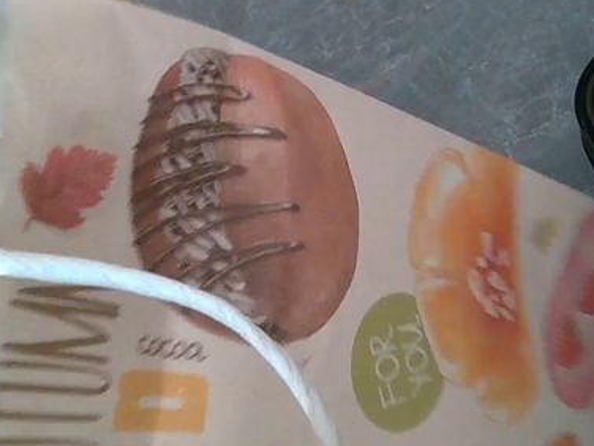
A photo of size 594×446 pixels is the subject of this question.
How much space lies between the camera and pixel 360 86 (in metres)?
0.450

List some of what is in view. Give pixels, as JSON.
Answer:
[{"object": "handle", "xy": [155, 283]}]

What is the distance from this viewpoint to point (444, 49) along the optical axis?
16.33 inches

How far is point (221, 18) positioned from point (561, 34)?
1.030 feet

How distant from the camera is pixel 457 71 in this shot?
0.404 meters

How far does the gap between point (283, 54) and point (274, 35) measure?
0.083 ft

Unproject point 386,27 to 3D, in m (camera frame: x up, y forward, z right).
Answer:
(0.141, 0.452, 0.065)

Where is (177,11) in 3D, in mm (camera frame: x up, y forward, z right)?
(203, 616, -114)

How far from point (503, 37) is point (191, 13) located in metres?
0.322

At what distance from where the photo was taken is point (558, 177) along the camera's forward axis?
1.127 ft

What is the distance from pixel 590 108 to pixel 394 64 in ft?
0.563

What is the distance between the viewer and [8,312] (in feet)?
0.389

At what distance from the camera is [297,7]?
20.28 inches

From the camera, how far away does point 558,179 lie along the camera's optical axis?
34.3 centimetres

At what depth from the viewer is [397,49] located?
0.440 m
